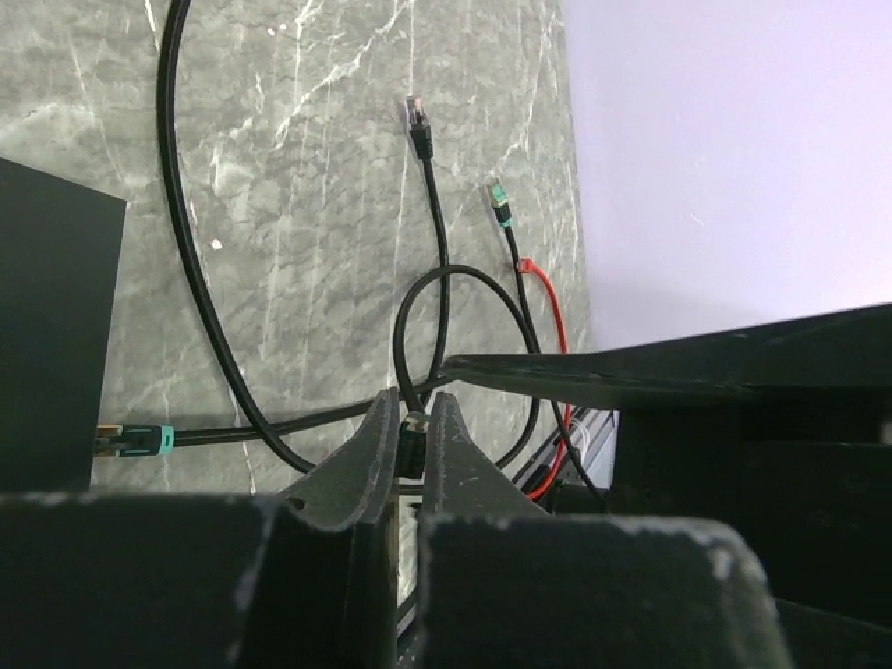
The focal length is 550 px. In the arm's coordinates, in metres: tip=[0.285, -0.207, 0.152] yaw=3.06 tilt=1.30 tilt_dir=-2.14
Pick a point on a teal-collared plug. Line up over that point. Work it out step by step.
Teal-collared plug: at (116, 439)
Going straight down, the gripper lands at: (135, 402)
Error right in the image ≈ -0.016 m
Error up in the image ≈ -0.014 m
Image right, in the arm's axes = (cos(yaw), sin(yaw)) = (cos(3.06), sin(3.06)) = (-0.997, 0.082)
Image up, in the arm's axes = (-sin(yaw), cos(yaw)) = (-0.082, -0.997)
Move = error right × image right + error up × image up = -0.016 × (-0.997, 0.082) + (-0.014) × (-0.082, -0.997) = (0.017, 0.013) m
Goal = tip + move = (0.285, -0.207) + (0.017, 0.013) = (0.302, -0.194) m
Distance to move = √(0.017² + 0.013²) = 0.021 m
Lined up before the move (within 0.02 m)? 0.021 ≥ 0.02, so no
